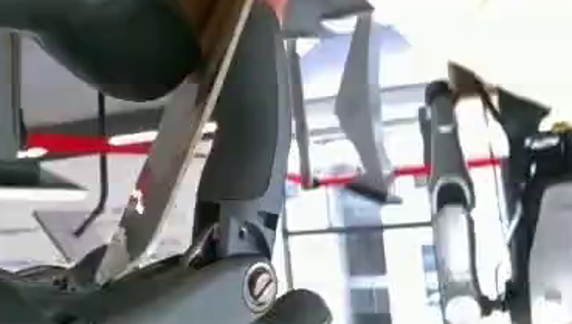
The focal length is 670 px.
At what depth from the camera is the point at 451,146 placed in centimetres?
168.6

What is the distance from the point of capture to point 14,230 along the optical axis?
15.391ft

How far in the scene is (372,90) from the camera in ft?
10.543

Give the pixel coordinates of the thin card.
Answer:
[196,81]

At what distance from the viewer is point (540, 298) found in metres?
1.540

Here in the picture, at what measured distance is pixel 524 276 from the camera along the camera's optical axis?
1.582 meters

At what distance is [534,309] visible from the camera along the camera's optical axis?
154.5 cm

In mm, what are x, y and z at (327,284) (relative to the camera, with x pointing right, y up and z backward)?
(268, -841, -4750)

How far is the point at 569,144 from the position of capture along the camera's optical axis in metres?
1.627

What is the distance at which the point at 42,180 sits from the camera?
3.561ft

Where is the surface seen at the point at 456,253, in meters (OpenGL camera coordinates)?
(0.385, -0.210, -1.627)
